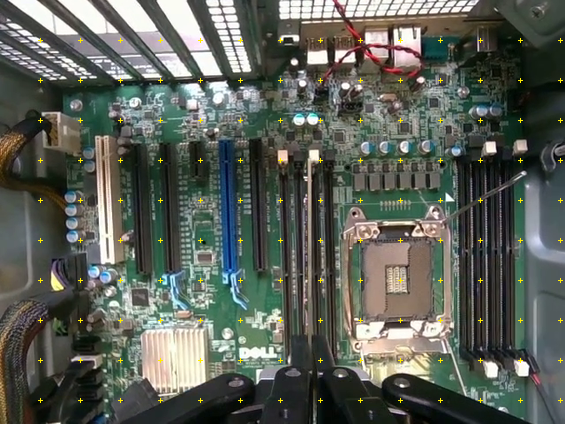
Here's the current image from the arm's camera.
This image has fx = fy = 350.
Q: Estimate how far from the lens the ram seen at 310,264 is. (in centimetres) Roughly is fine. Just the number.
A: 24
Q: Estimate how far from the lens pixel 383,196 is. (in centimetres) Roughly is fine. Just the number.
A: 24
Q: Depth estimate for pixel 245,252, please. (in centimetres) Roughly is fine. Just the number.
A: 25
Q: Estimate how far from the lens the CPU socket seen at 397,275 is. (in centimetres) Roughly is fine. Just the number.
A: 24
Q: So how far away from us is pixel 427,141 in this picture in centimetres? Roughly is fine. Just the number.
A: 23
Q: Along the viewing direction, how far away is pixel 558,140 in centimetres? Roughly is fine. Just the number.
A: 21
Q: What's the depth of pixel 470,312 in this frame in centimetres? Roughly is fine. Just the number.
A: 24
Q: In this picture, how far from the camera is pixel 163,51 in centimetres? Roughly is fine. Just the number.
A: 20
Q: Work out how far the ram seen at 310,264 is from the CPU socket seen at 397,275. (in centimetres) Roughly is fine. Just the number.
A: 6
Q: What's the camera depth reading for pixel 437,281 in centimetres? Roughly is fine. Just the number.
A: 24
